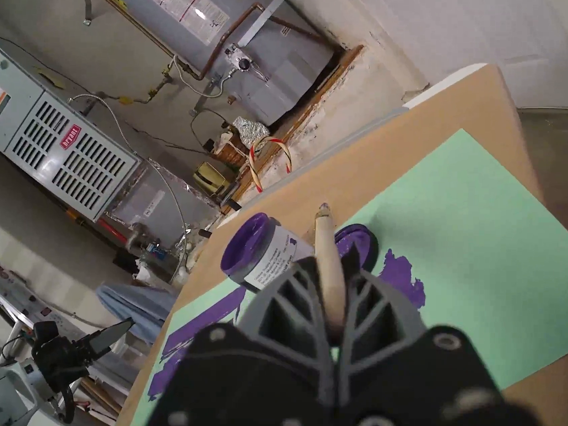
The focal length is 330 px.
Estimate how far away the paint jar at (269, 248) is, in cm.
30.2
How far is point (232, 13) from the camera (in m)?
1.548
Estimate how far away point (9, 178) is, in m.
1.475
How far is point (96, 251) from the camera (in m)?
1.636
